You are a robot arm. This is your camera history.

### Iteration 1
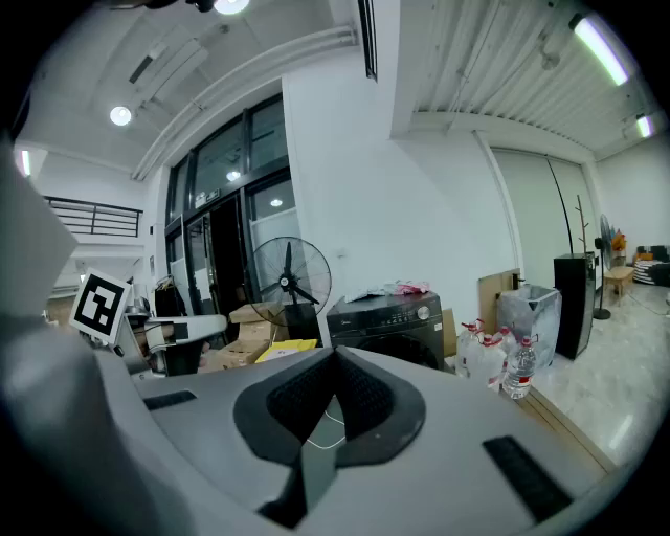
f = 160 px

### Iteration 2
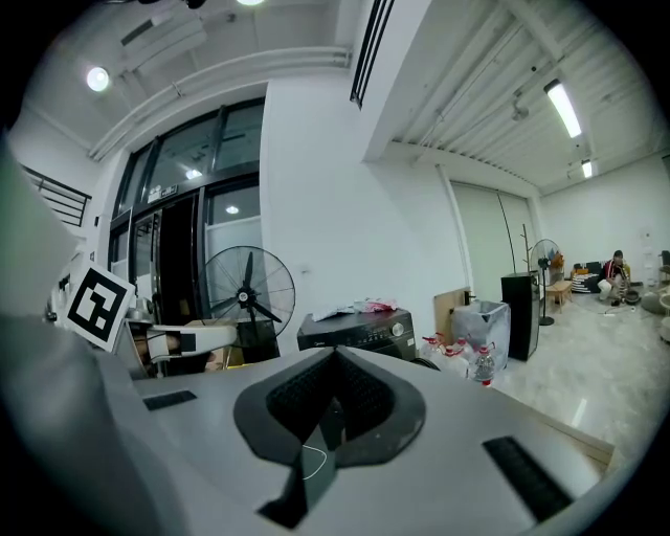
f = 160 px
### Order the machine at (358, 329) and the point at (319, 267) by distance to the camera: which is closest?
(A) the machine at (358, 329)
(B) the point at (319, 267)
A

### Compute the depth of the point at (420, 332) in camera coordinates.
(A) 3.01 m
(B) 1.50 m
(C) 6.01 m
B

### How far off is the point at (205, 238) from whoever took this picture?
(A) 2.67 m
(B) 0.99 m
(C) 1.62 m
C

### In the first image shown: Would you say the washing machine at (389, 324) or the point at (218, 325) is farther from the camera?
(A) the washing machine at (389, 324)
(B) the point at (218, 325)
A

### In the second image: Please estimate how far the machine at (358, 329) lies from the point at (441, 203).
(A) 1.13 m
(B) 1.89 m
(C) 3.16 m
B

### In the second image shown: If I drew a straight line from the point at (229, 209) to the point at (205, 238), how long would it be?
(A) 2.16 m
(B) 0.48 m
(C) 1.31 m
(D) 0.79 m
B

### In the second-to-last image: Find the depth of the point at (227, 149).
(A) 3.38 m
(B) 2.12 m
B

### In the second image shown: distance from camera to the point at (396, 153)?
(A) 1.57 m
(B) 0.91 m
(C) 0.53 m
A

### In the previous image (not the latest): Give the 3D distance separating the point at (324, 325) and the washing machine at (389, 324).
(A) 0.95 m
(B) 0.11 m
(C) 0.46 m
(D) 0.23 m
A

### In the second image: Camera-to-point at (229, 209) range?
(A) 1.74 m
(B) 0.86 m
A

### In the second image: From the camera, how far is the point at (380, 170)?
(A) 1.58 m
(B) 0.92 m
A

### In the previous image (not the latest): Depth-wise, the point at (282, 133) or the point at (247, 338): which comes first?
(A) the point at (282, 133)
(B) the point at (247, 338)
B

